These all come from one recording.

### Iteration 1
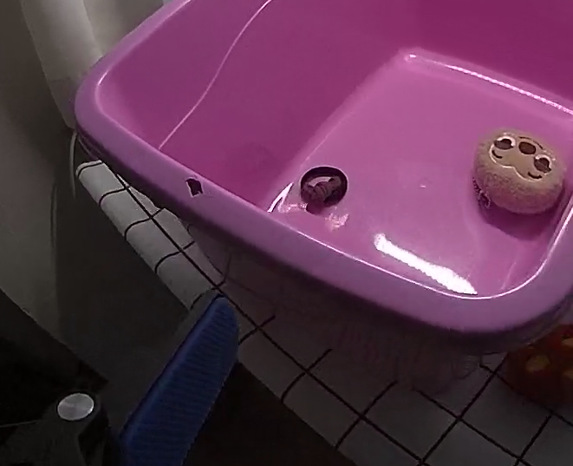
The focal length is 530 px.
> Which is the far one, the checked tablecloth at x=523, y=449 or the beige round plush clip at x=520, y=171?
the beige round plush clip
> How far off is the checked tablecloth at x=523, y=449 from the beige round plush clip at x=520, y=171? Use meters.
approximately 0.194 m
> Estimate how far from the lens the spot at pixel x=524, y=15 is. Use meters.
approximately 0.400 m

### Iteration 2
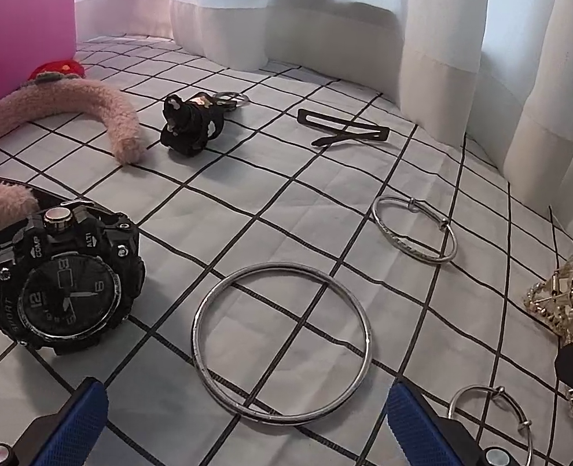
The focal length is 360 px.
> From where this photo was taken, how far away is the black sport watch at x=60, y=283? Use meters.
approximately 0.102 m
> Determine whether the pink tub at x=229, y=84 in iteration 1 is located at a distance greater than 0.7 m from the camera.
no

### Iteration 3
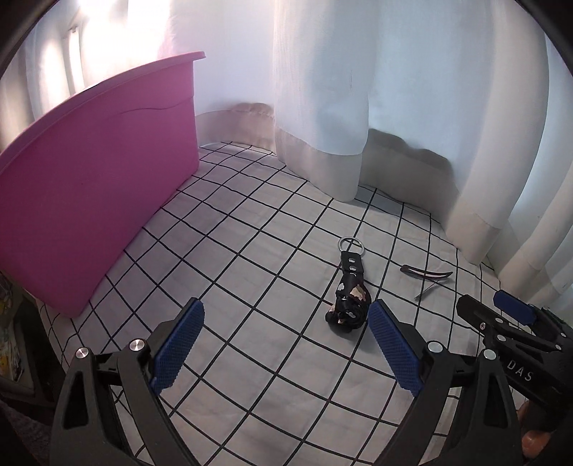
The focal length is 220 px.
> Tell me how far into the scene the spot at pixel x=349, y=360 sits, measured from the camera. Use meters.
approximately 0.156 m
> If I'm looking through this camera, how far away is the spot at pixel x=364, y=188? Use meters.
approximately 0.306 m
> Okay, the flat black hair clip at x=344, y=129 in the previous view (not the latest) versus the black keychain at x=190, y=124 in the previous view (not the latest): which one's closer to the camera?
the black keychain
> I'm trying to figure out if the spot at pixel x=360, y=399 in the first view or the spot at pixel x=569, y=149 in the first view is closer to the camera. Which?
the spot at pixel x=360, y=399 in the first view
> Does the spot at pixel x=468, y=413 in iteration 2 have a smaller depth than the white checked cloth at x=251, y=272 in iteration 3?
yes
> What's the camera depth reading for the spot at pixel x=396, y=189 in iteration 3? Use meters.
approximately 0.290 m
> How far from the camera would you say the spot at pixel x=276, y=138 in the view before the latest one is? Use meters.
approximately 0.241 m
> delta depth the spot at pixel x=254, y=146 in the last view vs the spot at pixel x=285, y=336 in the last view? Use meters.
approximately 0.211 m
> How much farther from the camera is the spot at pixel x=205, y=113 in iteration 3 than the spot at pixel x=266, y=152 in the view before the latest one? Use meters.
0.108 m
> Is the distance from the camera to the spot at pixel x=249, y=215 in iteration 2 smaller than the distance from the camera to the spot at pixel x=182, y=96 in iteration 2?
yes
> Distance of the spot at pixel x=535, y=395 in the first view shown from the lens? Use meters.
approximately 0.290 m
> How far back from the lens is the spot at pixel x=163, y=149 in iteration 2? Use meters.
approximately 0.217 m
